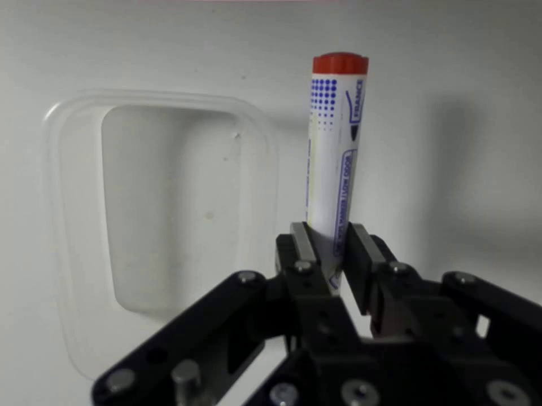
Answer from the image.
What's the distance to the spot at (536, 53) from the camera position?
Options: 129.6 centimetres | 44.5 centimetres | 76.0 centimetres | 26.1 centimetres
26.1 centimetres
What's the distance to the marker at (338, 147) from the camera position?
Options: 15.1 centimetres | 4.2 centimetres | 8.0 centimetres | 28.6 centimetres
15.1 centimetres
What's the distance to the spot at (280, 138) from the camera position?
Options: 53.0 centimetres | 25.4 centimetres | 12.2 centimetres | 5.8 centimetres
25.4 centimetres
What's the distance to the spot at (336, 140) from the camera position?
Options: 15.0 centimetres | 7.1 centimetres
15.0 centimetres
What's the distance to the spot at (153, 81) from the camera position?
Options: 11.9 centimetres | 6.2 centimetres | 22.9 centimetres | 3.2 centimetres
22.9 centimetres
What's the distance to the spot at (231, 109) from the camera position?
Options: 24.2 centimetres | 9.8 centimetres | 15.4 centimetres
24.2 centimetres
